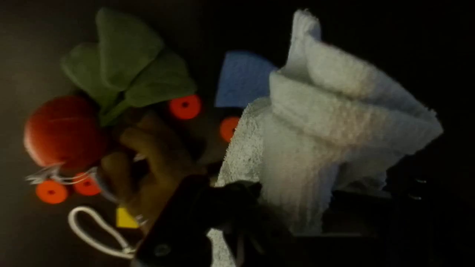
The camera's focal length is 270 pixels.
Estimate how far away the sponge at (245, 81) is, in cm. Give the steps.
Real span: about 6.6 cm
Edges: (239, 106), (252, 53)
Span in pixels = sqrt((252 - 239)^2 + (106 - 53)^2) = 55 px
Depth = focal length * real span / span in pixels = 270 * 6.6 / 55 = 32.4 cm
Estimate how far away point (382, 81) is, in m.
0.109
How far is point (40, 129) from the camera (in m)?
0.272
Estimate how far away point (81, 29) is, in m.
0.292
